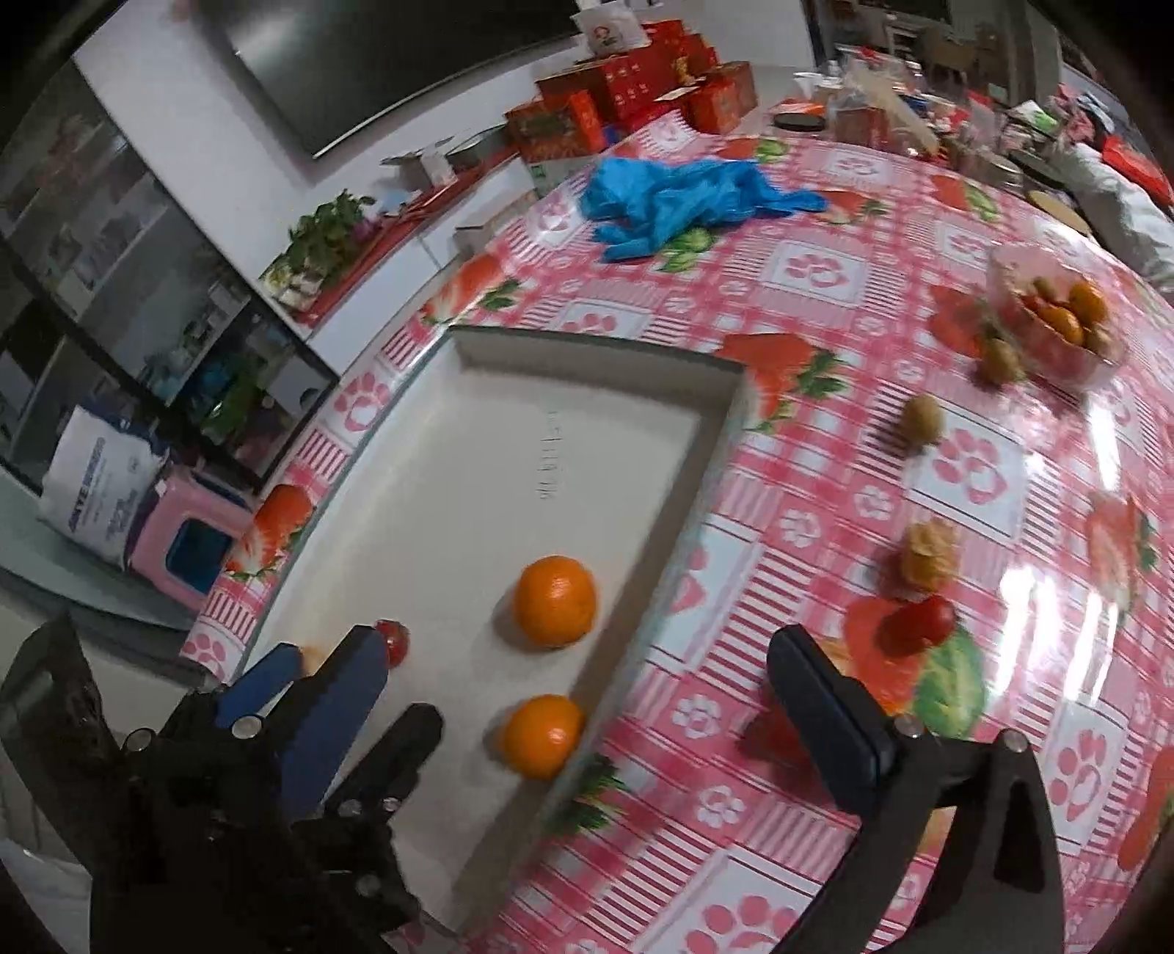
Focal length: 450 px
Does the big orange @ (556, 601) span less than 8 cm in width?
Yes.
To bring the red tomato @ (923, 624) to the big orange @ (556, 601), is the motion to the right or to the left in the image?
left
Which way across the photo must the blue cloth @ (658, 200) be dragged so that it reaches the red tomato @ (923, 624)? Answer right or left.
right
Going by the picture alone, is the blue cloth @ (658, 200) up or down from the red tomato @ (923, 624)? One word.
up
Answer farther or closer: relative to the camera, which way must the blue cloth @ (658, 200) move to reach the red tomato @ (923, 624)?
closer
The big orange @ (556, 601) stays put while the blue cloth @ (658, 200) is moved to it. Is that move closer to the camera or farther from the camera?
closer
quick one: in the image, would the big orange @ (556, 601) go down or up to get to the blue cloth @ (658, 200)?
up
